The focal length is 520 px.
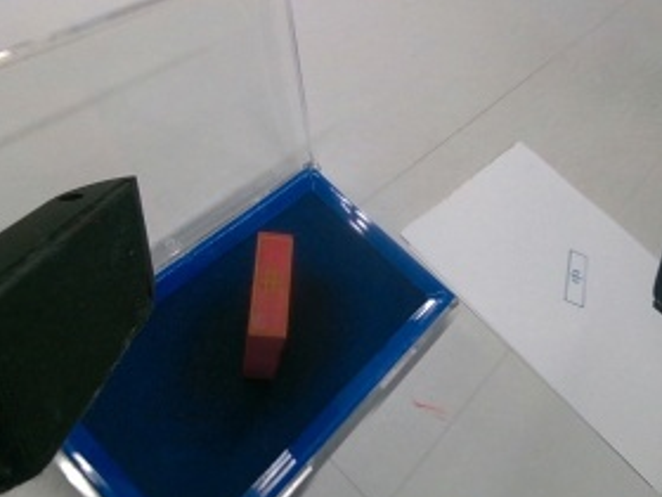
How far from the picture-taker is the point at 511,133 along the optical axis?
0.28m

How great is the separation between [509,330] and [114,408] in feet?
0.51

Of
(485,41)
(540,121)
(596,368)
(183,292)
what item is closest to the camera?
(183,292)

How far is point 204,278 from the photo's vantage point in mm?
190

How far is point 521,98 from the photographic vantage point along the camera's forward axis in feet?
0.97

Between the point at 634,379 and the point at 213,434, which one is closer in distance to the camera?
the point at 213,434

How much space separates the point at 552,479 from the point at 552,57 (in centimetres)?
25.7

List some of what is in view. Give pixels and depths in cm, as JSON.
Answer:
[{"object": "red-orange block", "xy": [273, 304], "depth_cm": 14.5}]

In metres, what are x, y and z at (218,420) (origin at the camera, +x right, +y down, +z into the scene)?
(-0.035, 0.054, 0.166)

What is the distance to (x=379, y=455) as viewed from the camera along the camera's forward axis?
0.18 meters

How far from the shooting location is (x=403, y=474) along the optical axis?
18.1 centimetres

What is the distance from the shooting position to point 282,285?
0.487 feet

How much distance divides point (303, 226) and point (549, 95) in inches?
7.54

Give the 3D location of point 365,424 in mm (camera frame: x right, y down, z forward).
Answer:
(13, 64, 187)

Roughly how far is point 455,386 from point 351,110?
0.481 feet

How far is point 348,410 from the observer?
0.17m

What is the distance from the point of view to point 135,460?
0.516 feet

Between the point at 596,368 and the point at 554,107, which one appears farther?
the point at 554,107
